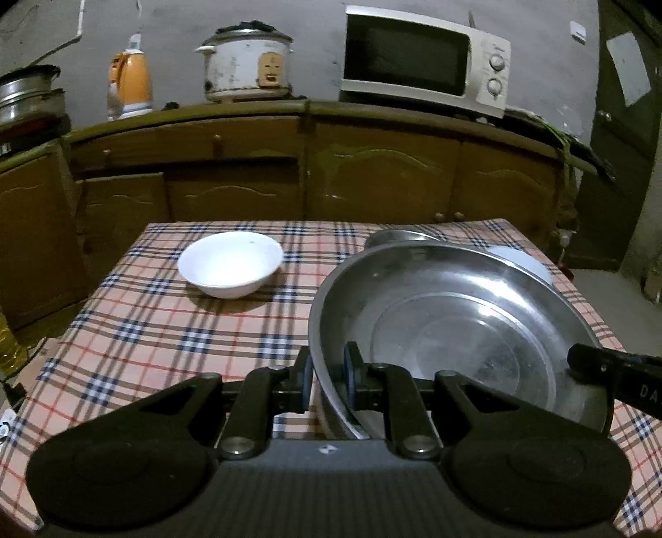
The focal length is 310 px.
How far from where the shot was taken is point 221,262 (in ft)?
1.48

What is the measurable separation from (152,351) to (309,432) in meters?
0.21

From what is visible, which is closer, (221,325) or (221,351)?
(221,351)

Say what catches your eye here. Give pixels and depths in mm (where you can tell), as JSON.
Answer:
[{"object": "plaid table", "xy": [145, 331], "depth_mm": 347}, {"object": "wide white bowl", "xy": [230, 265], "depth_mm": 456}, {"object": "steel pot", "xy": [25, 99]}, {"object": "rice cooker", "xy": [248, 62], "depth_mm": 662}, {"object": "large steel plate", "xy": [455, 323], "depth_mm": 213}, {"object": "orange kettle", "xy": [130, 83], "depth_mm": 626}]

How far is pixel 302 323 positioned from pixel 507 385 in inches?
10.44

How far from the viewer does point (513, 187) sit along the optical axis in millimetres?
710

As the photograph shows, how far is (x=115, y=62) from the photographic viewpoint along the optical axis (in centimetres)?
55.0

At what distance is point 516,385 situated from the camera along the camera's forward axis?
0.566ft

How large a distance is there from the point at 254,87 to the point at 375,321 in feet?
2.62

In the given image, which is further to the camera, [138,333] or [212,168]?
[212,168]

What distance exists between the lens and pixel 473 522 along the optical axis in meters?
0.04

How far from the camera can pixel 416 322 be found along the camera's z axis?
21.2 cm

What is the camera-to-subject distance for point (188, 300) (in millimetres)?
406

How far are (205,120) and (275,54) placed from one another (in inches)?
11.75

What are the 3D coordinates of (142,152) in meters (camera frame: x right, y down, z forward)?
(-0.492, -0.342, 0.648)

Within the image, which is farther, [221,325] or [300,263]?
[300,263]

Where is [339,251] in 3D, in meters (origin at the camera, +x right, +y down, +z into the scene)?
(0.015, -0.055, 0.537)

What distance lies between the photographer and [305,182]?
2.399 ft
